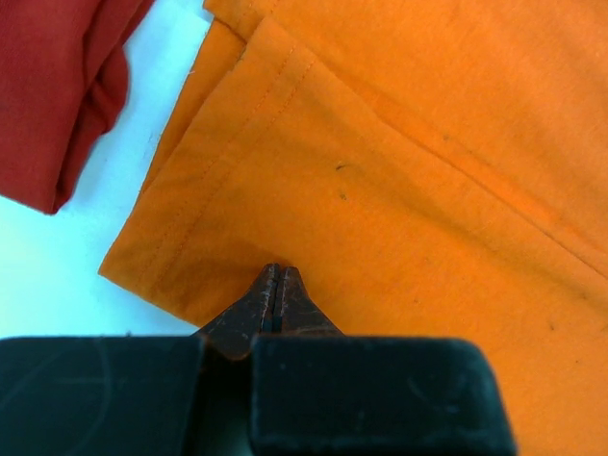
1. If I'm looking through this camera, how far away is point (x=253, y=161)? Measure in cm. Roughly is fine. Tell me briefly.
By my estimate, point (x=253, y=161) is 14cm from the camera.
2. Point (x=415, y=73) — depth? Measure in cm. Roughly is fine. Tell me briefly.
Measured from the camera, point (x=415, y=73) is 14cm away.
3. Compare point (x=280, y=301) with point (x=544, y=135): which one is closer to the camera? Use a full sentence.
Of point (x=280, y=301) and point (x=544, y=135), the camera is closer to point (x=280, y=301).
